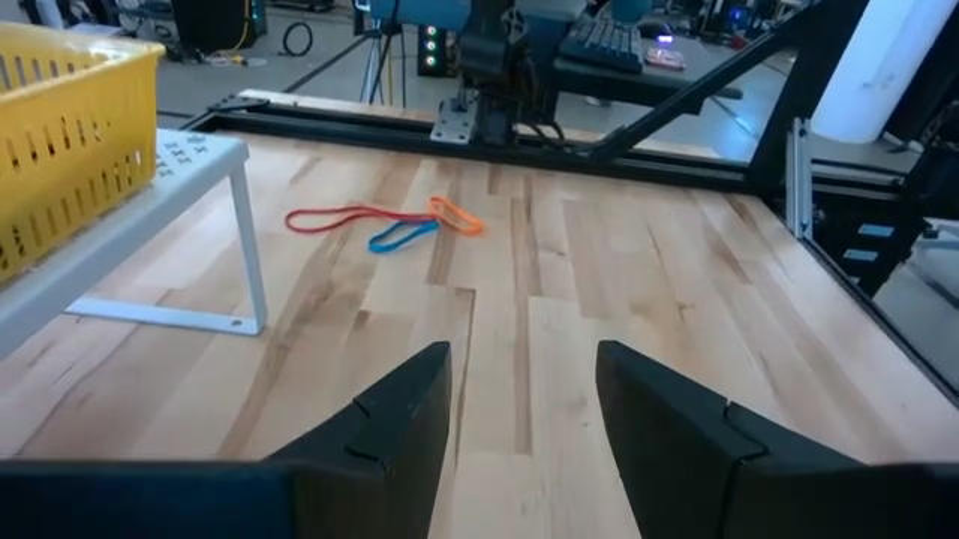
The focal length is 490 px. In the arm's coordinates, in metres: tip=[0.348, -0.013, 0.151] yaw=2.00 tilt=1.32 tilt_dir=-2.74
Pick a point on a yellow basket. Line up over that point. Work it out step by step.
Yellow basket: at (78, 80)
Where the gripper would land: below the image
Offset right in the image ≈ -0.150 m
Offset up in the image ≈ 0.090 m
Image right, in the arm's axes = (cos(yaw), sin(yaw)) = (cos(2.00), sin(2.00)) = (-0.416, 0.909)
Image up, in the arm's axes = (-sin(yaw), cos(yaw)) = (-0.909, -0.416)
Move = offset right × image right + offset up × image up = -0.150 × (-0.416, 0.909) + 0.090 × (-0.909, -0.416) = (-0.019, -0.174) m
Goal = tip + move = (0.348, -0.013) + (-0.019, -0.174) = (0.329, -0.187) m
Length of the move = √((-0.019)² + (-0.174)²) = 0.175 m
Already lined up (within 0.02 m)? 0.175 ≥ 0.02, so no
